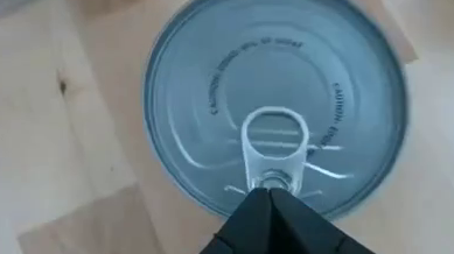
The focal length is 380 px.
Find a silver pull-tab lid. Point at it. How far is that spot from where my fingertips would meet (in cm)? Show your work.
Where the fingertips would meet: pixel (273, 198), depth: about 11.0 cm
Silver pull-tab lid: pixel (273, 171), depth: about 13.0 cm
Forward = object depth - fingertip depth = 13.0 - 11.0 = 2.0 cm
Right of the fingertips: about 0.2 cm
Down from the fingertips: about -0.6 cm
Total distance = sqrt(forward^2 + right^2 + down^2) = sqrt(2.0^2 + 0.2^2 + (-0.6)^2) = 2.1 cm
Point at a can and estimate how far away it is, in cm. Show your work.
Position in the image: (271, 42)
Edges: (143, 94), (406, 100)
Span in pixels = sqrt((406 - 143)^2 + (100 - 94)^2) = 263 px
Actual span: about 9.9 cm
Depth = focal length * actual span / span in pixels = 380 * 9.9 / 263 = 14.3 cm
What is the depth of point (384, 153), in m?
0.140
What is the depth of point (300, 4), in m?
0.143
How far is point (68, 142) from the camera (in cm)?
14.7
